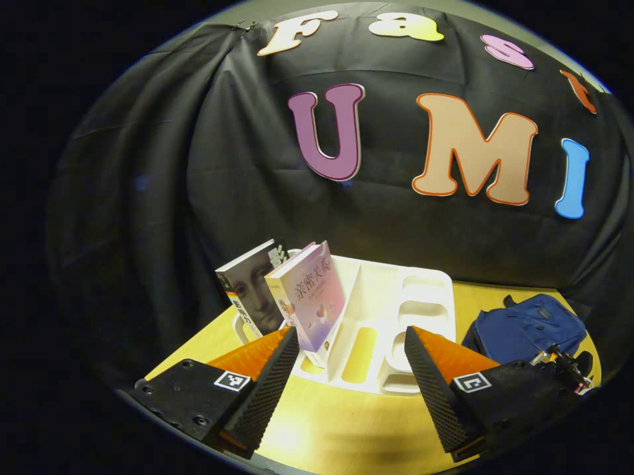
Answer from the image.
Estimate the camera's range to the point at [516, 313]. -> 0.327 m
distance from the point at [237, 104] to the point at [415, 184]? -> 0.615 m
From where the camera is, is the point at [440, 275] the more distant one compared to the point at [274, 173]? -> no
